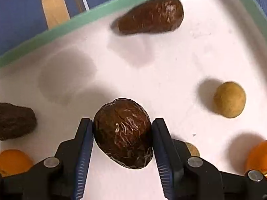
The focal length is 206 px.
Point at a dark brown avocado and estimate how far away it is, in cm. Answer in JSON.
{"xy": [123, 137], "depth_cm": 10.4}
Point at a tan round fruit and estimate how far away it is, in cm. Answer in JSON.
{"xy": [229, 99], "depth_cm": 12.6}
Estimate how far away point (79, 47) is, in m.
0.188
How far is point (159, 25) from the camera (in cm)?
15.3
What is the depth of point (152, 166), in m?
0.146
